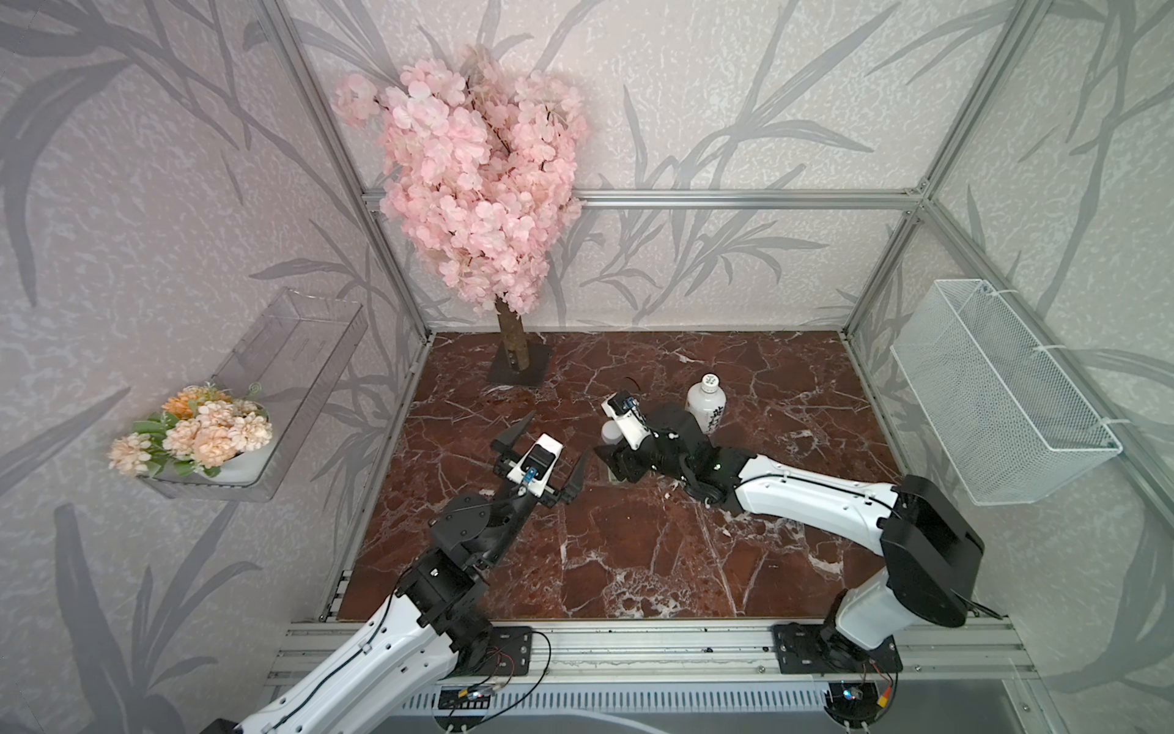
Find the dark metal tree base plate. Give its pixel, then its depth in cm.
(502, 372), 113.5 cm
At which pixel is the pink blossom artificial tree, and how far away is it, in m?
(499, 213), 0.650 m
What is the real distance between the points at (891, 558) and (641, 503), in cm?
53.4
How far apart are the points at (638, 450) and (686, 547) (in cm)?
27.6
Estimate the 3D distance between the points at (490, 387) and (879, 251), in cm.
100.4
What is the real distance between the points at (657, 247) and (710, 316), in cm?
27.5
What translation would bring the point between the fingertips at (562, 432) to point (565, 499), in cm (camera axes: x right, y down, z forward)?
0.8, 9.3, -3.0
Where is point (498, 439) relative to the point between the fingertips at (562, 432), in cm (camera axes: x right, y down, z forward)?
-8.2, 0.1, -6.3
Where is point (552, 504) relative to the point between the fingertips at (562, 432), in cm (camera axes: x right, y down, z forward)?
-0.8, 9.4, -5.4
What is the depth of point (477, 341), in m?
1.216
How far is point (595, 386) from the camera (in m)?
1.114
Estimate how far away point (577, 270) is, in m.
1.130
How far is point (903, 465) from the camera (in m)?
1.023
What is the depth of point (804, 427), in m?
1.038
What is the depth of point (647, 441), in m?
0.718
